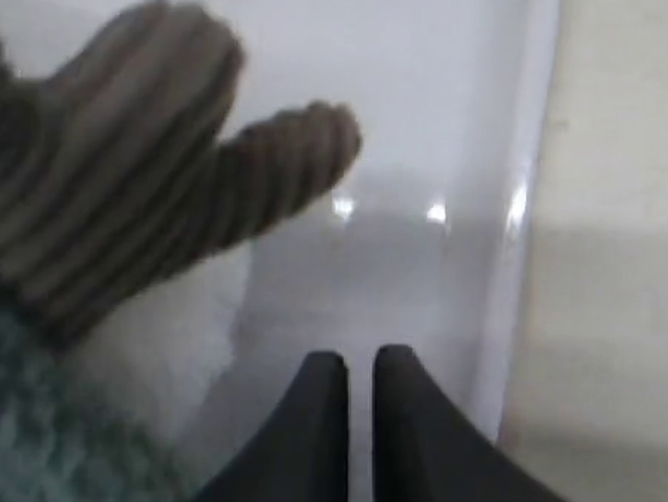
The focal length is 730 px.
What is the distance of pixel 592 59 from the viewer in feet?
0.59

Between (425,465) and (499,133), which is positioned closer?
(425,465)

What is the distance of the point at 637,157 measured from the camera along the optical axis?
17.8cm

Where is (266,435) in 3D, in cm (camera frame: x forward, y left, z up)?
(8.9, 0.8, -2.2)

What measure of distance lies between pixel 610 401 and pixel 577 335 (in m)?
0.02

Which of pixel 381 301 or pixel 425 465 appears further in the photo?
pixel 381 301

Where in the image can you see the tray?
[519,188]

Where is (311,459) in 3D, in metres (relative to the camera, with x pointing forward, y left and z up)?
(0.082, 0.002, -0.023)

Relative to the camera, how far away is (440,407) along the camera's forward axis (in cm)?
9.5

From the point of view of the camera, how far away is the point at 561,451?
0.18 m

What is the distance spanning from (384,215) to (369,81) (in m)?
0.04

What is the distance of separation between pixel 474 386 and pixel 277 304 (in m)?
0.06

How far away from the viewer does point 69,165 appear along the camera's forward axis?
17.4cm

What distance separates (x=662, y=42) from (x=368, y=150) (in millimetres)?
75

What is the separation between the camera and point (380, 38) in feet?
0.63

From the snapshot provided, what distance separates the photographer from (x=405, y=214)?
0.19 m

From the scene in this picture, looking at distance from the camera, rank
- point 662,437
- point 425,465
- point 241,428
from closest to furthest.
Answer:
1. point 425,465
2. point 662,437
3. point 241,428

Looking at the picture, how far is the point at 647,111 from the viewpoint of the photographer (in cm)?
17.7
